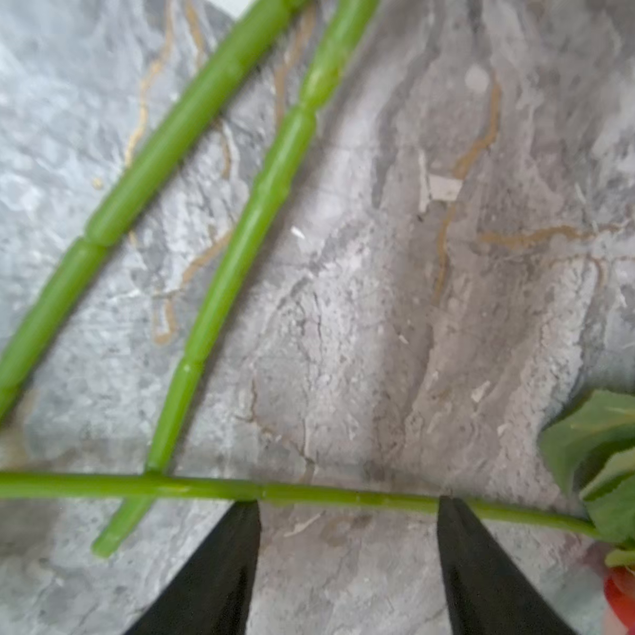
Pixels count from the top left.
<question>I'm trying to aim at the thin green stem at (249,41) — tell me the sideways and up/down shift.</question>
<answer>1.8 centimetres to the left, 9.9 centimetres up</answer>
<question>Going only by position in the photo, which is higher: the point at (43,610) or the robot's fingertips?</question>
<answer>the robot's fingertips</answer>
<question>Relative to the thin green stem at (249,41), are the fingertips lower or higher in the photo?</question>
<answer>lower</answer>
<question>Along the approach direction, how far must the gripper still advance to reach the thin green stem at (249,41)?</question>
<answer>1.0 centimetres</answer>
